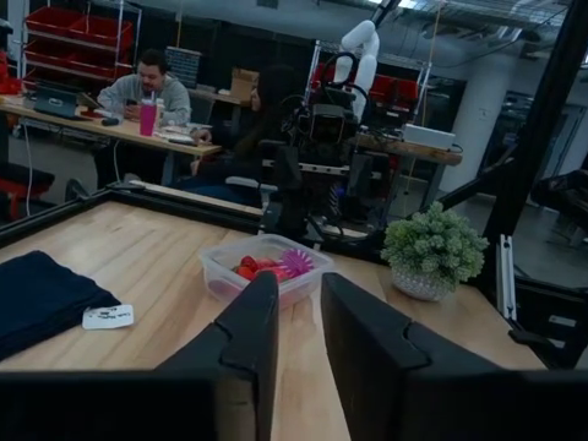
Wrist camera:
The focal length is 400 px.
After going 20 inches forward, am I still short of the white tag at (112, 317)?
No

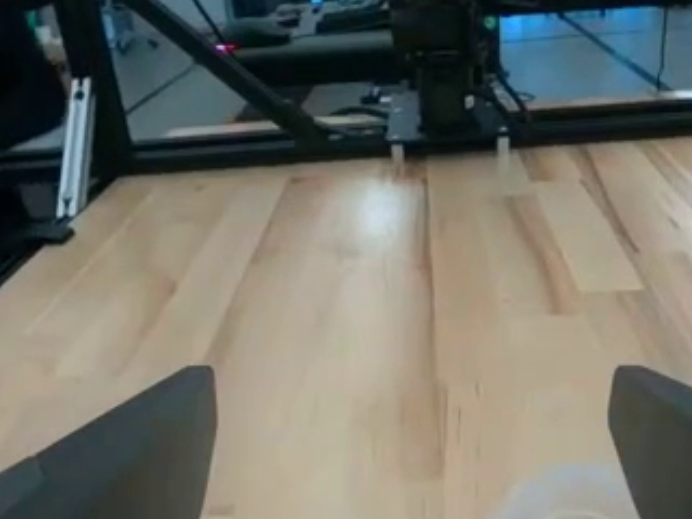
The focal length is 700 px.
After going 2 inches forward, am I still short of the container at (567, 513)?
Yes

